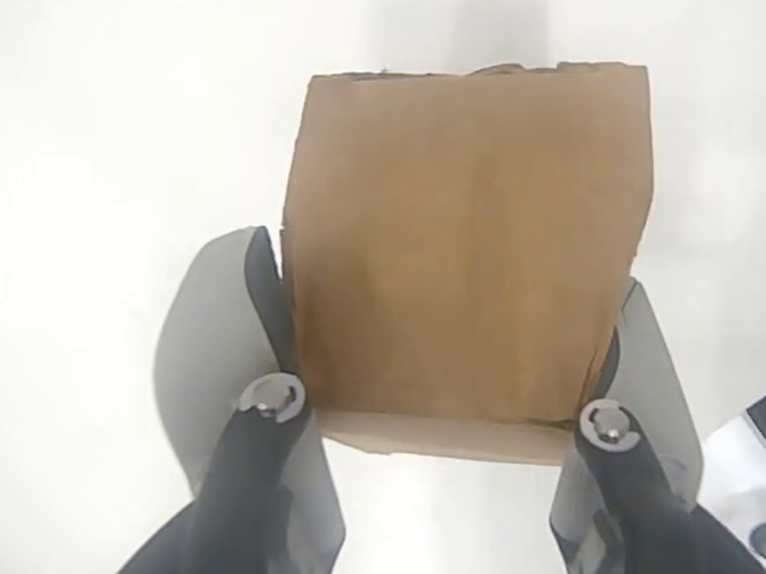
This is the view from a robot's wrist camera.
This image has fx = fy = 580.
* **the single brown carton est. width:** 70 millimeters
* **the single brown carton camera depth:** 113 millimeters
